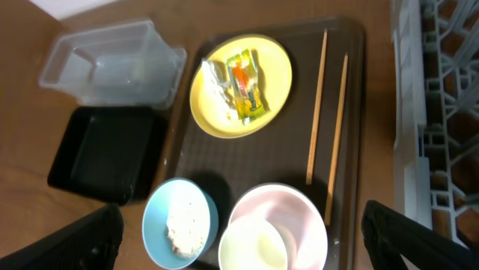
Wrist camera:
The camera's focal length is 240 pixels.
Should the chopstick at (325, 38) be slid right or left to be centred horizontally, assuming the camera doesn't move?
left
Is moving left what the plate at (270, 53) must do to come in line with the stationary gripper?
yes
